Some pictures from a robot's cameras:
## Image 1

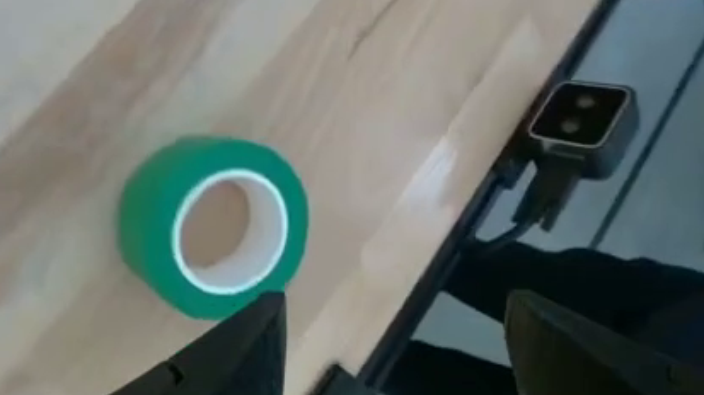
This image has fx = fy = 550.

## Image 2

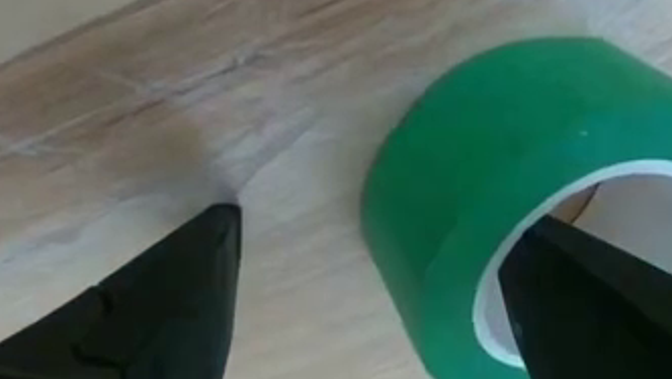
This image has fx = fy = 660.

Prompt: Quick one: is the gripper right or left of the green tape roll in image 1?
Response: Right.

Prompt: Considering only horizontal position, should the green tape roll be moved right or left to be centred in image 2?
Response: Left.

